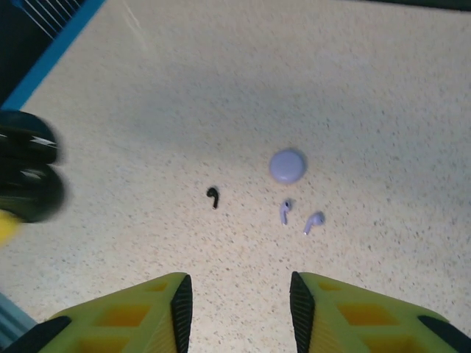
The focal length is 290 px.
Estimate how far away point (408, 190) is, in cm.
36.9
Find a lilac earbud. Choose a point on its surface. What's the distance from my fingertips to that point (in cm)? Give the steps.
Where the fingertips would meet: pixel (240, 286), depth: about 9.3 cm
Lilac earbud: pixel (318, 218), depth: about 37.2 cm
Ahead = object depth - fingertip depth = 37.2 - 9.3 = 27.9 cm
Right of the fingertips: about 10.4 cm
Down from the fingertips: about 1.6 cm
Straight-line distance = sqrt(ahead^2 + right^2 + down^2) = sqrt(27.9^2 + 10.4^2 + 1.6^2) = 29.8 cm
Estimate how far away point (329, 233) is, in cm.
37.1
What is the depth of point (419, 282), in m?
0.33
